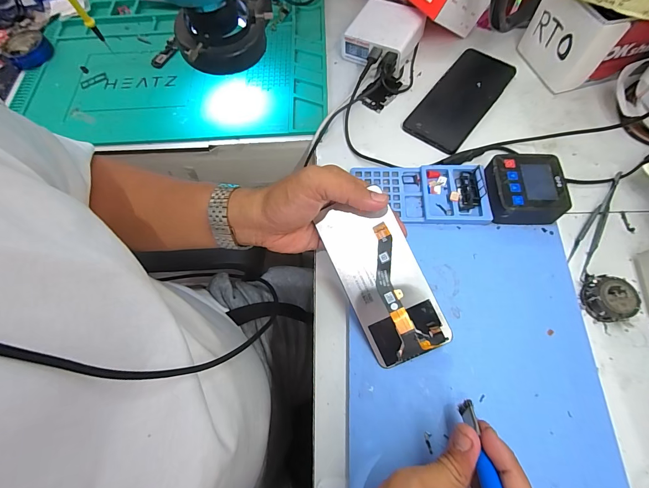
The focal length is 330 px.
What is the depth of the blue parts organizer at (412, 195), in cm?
36.6
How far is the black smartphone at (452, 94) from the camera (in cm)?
43.0
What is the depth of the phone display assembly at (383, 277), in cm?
30.4
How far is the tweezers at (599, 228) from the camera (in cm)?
35.1
